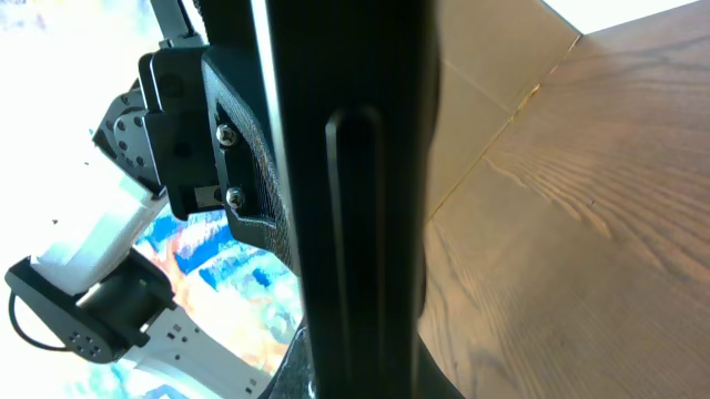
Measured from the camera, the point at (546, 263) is eighteen inches away.
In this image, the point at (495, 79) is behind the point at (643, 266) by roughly nineteen inches.
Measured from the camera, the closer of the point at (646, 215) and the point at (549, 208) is the point at (646, 215).
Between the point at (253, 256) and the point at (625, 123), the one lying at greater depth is the point at (253, 256).
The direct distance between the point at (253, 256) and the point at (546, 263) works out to thirty inches.
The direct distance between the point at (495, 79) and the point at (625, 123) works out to fifteen inches.
